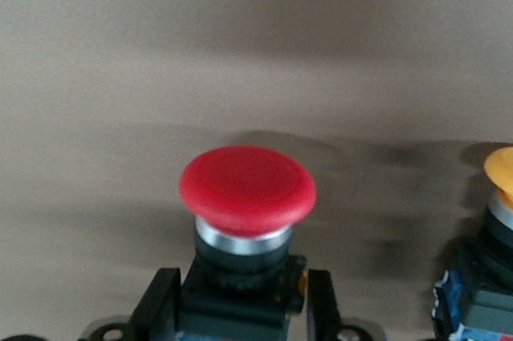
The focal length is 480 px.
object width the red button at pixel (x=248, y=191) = 3.8 cm.
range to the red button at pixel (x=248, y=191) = 13.1 cm.
